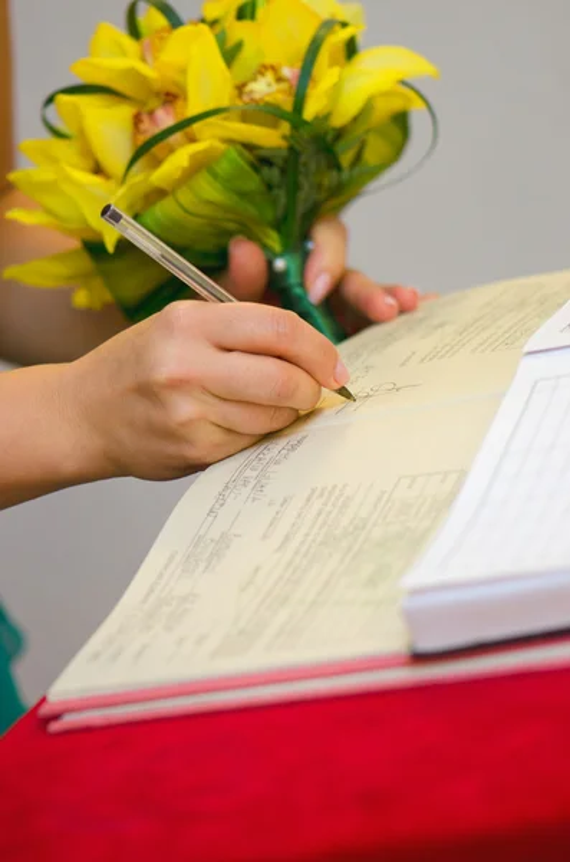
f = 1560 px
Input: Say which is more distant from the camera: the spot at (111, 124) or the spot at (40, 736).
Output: The spot at (111, 124) sits farther back.
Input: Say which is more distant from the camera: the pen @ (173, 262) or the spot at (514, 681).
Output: The pen @ (173, 262) sits farther back.
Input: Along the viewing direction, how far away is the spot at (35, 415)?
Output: About 720 mm.
